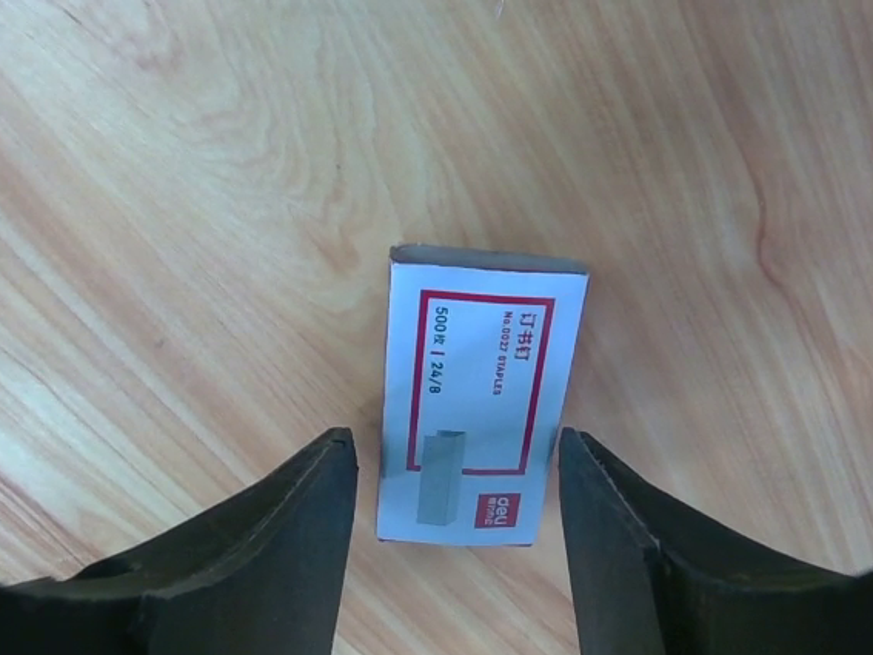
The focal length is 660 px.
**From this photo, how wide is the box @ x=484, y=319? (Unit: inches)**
Approximately 1.5 in.

